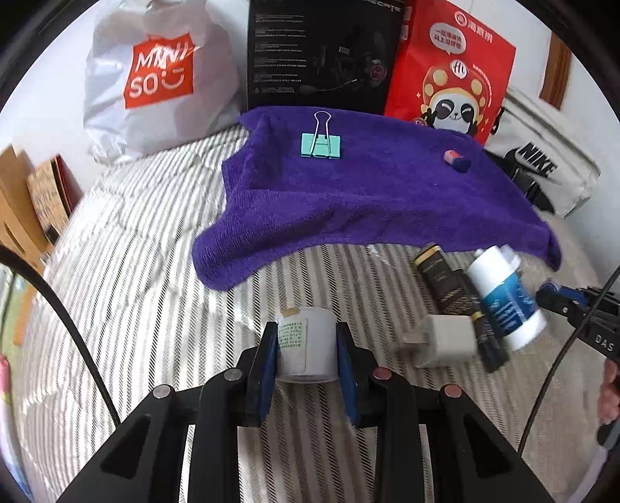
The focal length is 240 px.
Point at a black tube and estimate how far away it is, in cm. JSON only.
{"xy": [450, 286], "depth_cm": 13.6}
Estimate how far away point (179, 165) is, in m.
0.227
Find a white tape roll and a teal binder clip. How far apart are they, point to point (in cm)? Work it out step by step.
White tape roll: at (308, 348), depth ≈ 9.6 cm
Teal binder clip: at (321, 144), depth ≈ 22.6 cm
Difference in the image plane ≈ 16.5 cm
Depth difference = 22.6 − 9.6 = 13.0 cm
Straight-line distance = √(difference in the image plane² + depth difference²) = √(16.5² + 13.0²) = 21.0 cm
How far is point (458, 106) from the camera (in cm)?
26.1
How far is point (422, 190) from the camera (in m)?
0.216
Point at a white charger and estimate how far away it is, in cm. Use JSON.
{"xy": [446, 341], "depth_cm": 10.2}
